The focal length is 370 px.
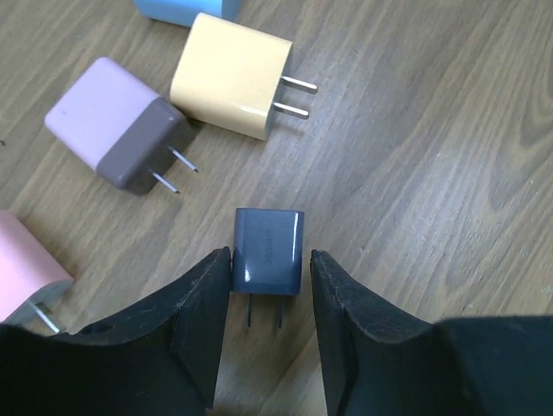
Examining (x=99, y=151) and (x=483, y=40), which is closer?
(x=99, y=151)

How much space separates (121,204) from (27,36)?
9.6cm

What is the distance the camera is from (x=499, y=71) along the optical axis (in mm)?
181

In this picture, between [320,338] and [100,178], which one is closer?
[320,338]

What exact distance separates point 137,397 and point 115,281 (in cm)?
12.0

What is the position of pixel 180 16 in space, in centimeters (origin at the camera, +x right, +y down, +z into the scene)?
(-4.3, -8.6, 16.9)

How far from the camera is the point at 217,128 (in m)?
0.178

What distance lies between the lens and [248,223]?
0.476ft

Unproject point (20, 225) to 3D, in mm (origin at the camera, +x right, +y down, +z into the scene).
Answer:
(-111, 8, 161)

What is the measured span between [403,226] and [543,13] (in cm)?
13.1

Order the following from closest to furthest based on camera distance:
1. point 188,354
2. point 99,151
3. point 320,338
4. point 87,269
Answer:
point 188,354, point 320,338, point 99,151, point 87,269

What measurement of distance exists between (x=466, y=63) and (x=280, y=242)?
0.131 meters

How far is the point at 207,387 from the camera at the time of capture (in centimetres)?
10.6

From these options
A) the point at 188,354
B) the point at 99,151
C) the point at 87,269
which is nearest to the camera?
the point at 188,354

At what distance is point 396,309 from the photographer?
8.4 centimetres

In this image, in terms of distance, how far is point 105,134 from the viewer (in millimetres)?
150

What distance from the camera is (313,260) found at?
0.444 feet

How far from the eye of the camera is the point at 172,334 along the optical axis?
3.01 inches

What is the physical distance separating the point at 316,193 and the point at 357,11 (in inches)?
3.70

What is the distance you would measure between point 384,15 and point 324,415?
0.193 m

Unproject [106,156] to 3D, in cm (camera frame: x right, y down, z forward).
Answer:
(-6.8, -2.1, 14.9)

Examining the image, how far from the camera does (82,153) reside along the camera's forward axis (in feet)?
0.494

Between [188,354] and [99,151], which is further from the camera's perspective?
[99,151]
